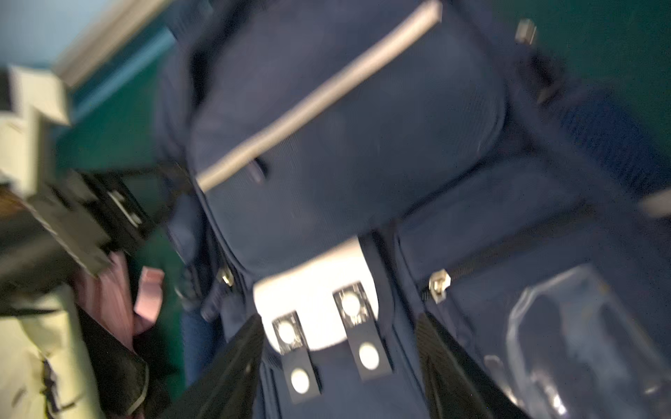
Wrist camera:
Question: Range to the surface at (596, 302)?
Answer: Its depth is about 15.5 centimeters.

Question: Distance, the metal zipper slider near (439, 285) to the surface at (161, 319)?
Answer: About 37.2 centimeters, straight-line.

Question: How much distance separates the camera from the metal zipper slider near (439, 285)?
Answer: Roughly 19.0 centimeters from the viewpoint.

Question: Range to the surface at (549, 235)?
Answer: Its depth is about 16.8 centimeters.

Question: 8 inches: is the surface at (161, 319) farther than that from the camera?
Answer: yes

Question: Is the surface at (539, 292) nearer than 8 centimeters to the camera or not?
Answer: no

